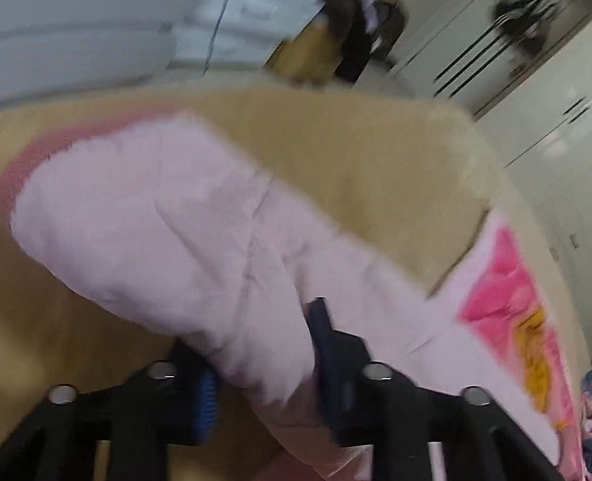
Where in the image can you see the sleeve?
(172, 220)

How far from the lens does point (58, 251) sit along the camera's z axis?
0.083 m

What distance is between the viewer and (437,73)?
2650mm

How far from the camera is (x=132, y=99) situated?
0.219 metres

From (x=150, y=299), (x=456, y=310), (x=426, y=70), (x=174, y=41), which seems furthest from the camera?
(x=426, y=70)

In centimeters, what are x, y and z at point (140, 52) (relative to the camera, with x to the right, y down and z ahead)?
(-40.9, -50.5, 71.7)

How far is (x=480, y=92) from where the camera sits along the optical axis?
2.459 m

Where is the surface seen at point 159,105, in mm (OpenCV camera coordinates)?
(-106, -106, 232)

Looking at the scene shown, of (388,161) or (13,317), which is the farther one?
(388,161)

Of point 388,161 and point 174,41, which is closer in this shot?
point 388,161

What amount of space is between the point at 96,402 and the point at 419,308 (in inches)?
7.35

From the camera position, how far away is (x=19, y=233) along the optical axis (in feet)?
0.259

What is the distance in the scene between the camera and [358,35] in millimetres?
1203

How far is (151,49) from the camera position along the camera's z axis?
29.03 inches

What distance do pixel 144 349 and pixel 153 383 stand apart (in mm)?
80

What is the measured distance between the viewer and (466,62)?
7.982 ft

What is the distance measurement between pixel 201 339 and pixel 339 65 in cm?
151.0

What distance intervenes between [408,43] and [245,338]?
11.171ft
